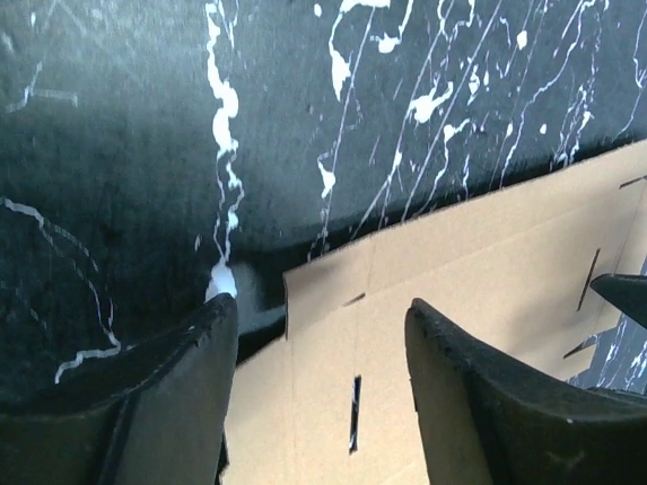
Query: Please tell me the depth of the spot at (31,338) as seen from the camera. Give it in meters.
Result: 0.123 m
Query: Please tell me the depth of the spot at (254,453) as seen from the camera. Give it in meters.
Result: 0.190 m
Query: Please tell me the depth of the spot at (411,114) as seen from the camera. Give it in meters.
Result: 0.172 m
Query: Please tell me the depth of the spot at (263,264) as seen from the camera. Give it in meters.
Result: 0.159 m
Query: Please tell me the depth of the spot at (318,7) as seen from the camera. Give it in meters.
Result: 0.136 m
